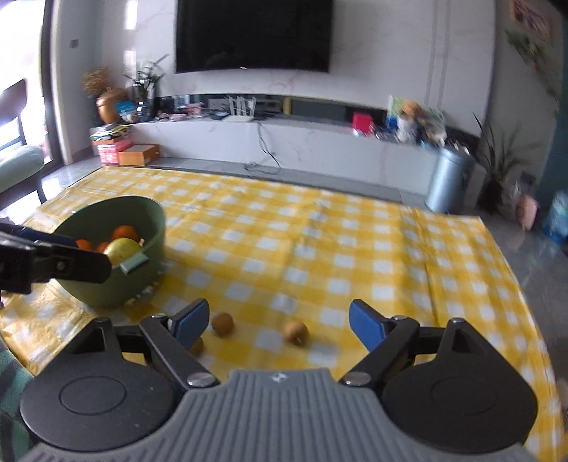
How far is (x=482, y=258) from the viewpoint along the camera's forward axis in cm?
41.3

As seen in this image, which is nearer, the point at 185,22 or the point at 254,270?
the point at 254,270

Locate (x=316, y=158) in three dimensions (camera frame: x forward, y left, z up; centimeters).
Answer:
(168.8, -24.0, 53.2)

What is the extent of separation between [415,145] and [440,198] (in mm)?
415

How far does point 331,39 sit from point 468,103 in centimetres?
106.1

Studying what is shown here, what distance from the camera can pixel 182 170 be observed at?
1.734 m

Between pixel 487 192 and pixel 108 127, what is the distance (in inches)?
120.03

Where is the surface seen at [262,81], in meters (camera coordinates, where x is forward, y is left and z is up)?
(1.704, 0.130, 1.153)

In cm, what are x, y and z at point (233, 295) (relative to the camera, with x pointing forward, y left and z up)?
(33.5, 6.0, -7.2)

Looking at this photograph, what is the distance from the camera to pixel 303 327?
0.276 meters

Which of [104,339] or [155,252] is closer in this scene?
[104,339]

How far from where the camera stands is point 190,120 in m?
1.781

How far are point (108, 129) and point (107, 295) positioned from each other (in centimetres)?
220.7

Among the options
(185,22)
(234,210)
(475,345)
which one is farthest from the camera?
(185,22)

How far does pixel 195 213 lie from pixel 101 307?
10.23 inches

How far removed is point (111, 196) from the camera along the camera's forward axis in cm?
55.0

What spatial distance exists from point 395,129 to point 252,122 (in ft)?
3.237

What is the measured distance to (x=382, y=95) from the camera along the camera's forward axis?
154.9cm

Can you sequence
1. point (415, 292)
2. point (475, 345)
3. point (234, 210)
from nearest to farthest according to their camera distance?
point (475, 345)
point (415, 292)
point (234, 210)

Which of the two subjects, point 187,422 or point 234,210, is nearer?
point 187,422

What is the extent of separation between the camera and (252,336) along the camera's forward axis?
28.6 cm

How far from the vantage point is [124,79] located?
1.863 meters

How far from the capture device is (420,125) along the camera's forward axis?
152.0 centimetres
